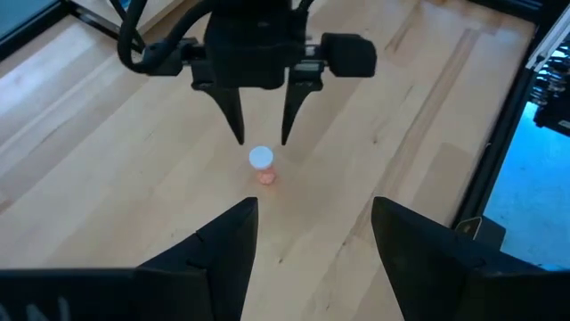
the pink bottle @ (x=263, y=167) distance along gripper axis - 0.20 m
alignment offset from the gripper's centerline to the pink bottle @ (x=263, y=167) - left 0.04 m and down 0.06 m
